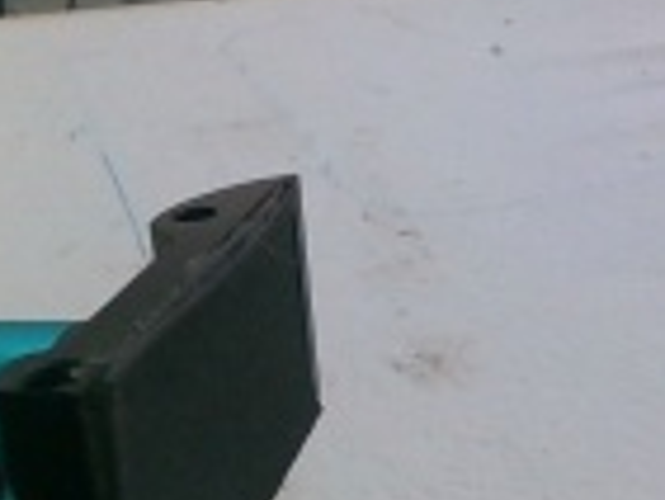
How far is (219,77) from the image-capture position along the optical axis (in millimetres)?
368

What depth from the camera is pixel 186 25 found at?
1.368ft

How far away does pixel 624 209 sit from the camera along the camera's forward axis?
27.4 centimetres

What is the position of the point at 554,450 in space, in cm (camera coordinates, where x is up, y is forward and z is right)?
(-3.9, 19.5, 4.2)

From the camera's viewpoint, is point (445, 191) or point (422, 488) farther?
point (445, 191)

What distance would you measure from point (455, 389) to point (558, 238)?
0.222 feet

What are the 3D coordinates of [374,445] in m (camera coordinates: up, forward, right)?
(-0.037, 0.201, 0.009)

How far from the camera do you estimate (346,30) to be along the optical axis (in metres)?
0.41

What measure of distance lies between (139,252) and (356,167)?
0.07 m

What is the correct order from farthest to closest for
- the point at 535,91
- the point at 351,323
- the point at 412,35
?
the point at 412,35 > the point at 535,91 > the point at 351,323

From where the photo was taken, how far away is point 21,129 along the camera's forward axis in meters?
0.34

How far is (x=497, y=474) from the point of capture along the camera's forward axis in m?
0.19

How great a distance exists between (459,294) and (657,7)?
0.24 metres

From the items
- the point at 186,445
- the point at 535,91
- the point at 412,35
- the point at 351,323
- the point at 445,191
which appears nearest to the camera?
the point at 186,445

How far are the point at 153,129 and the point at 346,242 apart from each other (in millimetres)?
94

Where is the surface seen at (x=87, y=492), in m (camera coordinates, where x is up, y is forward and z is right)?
(-0.015, 0.071, -0.015)

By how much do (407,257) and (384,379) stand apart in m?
0.05

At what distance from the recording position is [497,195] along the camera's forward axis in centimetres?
28.6

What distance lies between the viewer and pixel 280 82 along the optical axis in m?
0.36

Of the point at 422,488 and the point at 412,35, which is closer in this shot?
the point at 422,488

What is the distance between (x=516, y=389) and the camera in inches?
8.33

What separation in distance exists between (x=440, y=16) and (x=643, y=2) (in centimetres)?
9.3

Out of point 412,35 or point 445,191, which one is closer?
point 445,191
